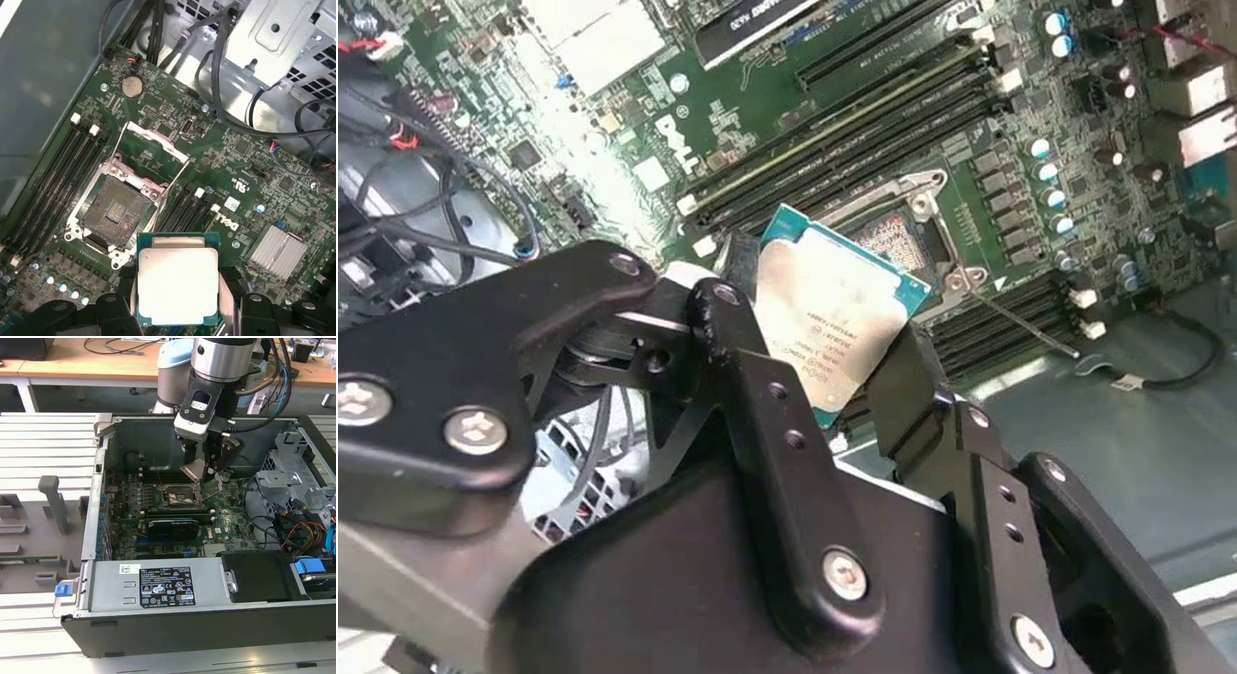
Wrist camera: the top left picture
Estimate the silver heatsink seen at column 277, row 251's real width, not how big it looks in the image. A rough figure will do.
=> Around 47 millimeters across.
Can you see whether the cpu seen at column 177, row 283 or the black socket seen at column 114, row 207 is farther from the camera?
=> The black socket is the more distant one.
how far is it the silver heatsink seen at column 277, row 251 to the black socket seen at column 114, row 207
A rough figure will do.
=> ~169 millimeters
